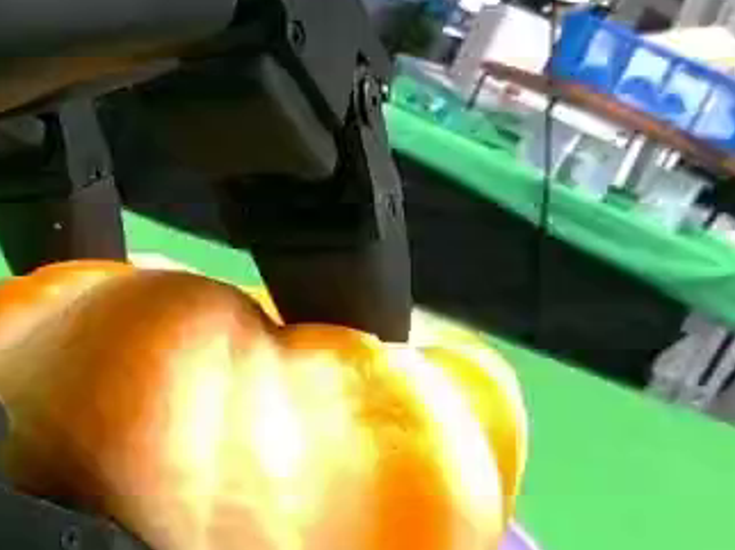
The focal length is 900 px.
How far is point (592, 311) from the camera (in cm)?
90.7
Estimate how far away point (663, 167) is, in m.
0.934
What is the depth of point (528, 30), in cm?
203.2
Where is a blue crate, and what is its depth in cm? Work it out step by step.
Location: (715, 106)
Endpoints: (649, 112), (675, 53)
Span in the image = √((675 − 649)² + (112 − 53)²) = 64 px
True span ≈ 6.3 cm
Depth = focal length × true span ÷ span in the image = 900 × 6.3 ÷ 64 = 88.6 cm
